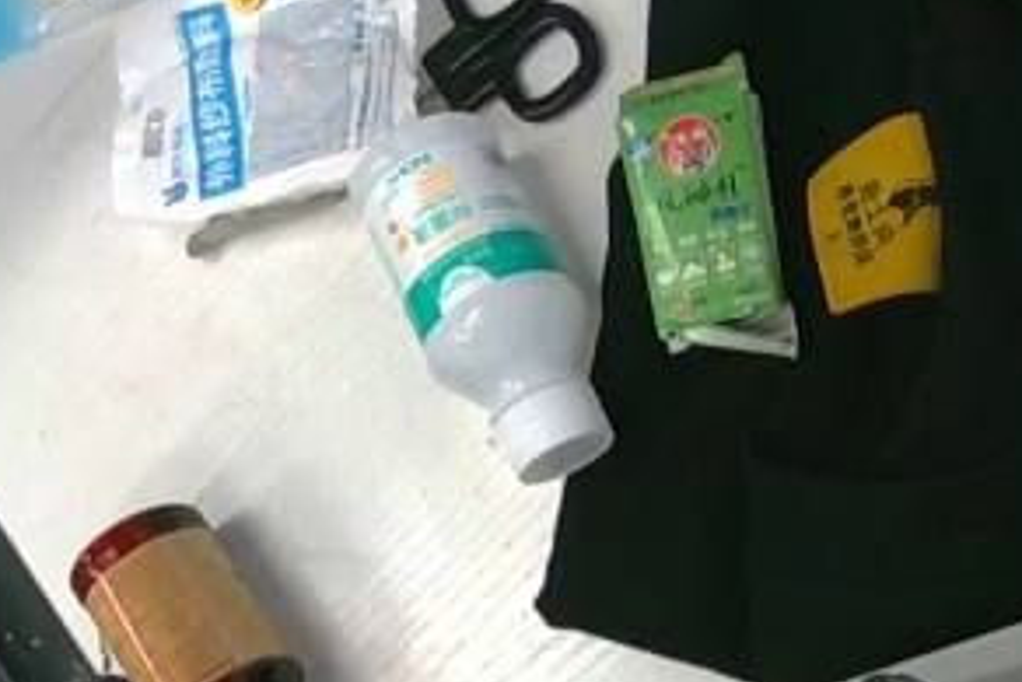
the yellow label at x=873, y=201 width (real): 3.0cm
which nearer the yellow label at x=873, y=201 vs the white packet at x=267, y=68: The yellow label
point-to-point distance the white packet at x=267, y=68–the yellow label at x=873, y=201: 19.7cm
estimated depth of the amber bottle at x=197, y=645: 38.5cm
